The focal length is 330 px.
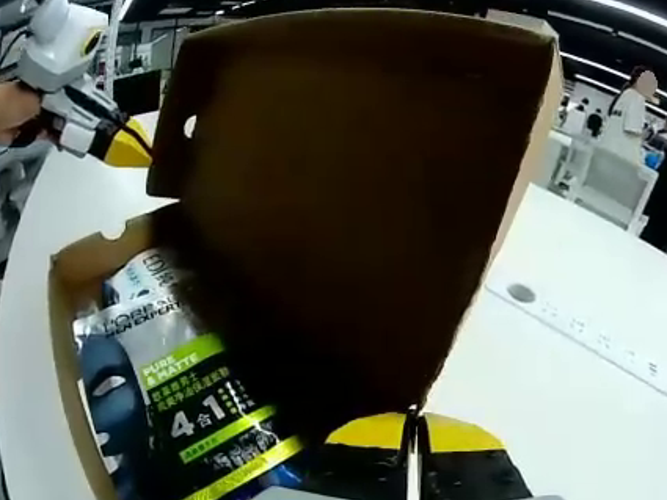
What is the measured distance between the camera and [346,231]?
169mm

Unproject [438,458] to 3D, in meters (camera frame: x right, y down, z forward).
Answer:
(0.025, 0.056, 0.072)

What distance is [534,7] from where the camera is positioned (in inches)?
134.21

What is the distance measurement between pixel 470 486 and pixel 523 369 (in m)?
0.268

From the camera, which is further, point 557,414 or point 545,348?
point 545,348

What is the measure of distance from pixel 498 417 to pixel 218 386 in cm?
21.7

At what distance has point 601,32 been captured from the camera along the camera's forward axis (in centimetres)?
298.9

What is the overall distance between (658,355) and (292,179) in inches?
19.14

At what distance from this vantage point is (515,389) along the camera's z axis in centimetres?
24.9

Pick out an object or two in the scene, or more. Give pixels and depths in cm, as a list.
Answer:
- soft packets (192, 405): 15.8 cm

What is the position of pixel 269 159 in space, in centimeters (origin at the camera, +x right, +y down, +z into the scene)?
(-4.3, -5.8, 20.6)

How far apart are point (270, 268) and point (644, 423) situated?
38.2 cm

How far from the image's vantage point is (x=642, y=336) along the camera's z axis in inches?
11.70

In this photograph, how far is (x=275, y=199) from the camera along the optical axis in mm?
206

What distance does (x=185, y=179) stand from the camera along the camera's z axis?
0.298 metres

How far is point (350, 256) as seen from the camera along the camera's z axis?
0.557 ft

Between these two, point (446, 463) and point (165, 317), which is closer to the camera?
point (446, 463)

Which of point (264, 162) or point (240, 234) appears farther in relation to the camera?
point (240, 234)
